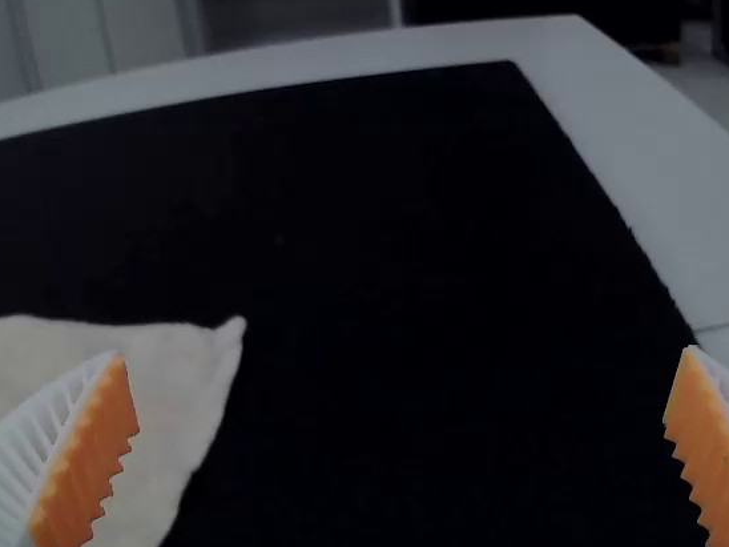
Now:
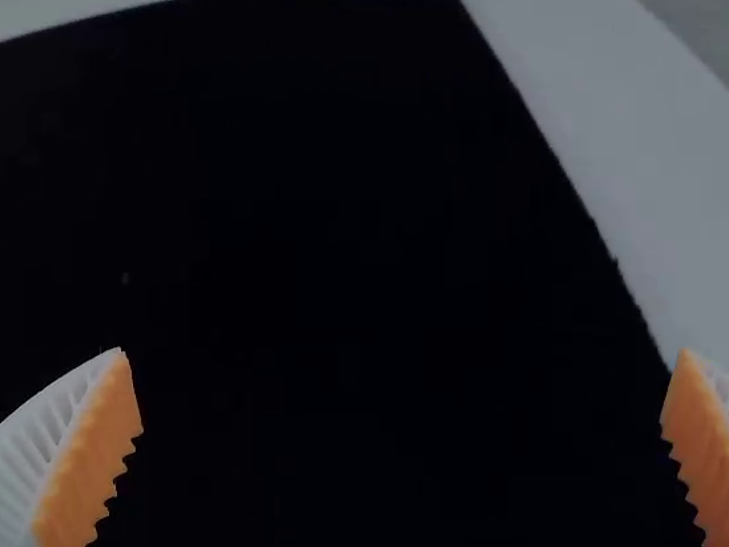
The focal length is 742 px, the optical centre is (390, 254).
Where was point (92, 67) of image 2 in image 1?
[242, 122]
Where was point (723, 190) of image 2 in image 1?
[722, 191]
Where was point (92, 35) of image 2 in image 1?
[239, 103]
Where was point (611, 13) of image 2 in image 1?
[649, 92]
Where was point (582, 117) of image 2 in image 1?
[618, 152]
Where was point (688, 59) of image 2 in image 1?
[706, 118]
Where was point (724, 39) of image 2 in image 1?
out of view
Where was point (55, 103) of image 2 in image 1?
[213, 142]
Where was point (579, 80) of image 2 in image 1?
[618, 132]
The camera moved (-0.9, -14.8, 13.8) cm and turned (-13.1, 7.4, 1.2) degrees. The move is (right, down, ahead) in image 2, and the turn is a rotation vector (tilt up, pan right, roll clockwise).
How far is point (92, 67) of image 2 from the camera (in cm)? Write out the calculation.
Same point in image 1: (242, 122)
Lens distortion: too large to triangulate
Estimated depth ≈ 54.7 cm
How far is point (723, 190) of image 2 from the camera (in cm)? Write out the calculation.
Same point in image 1: (722, 191)
Lens distortion: too large to triangulate
Estimated depth ≈ 42.7 cm
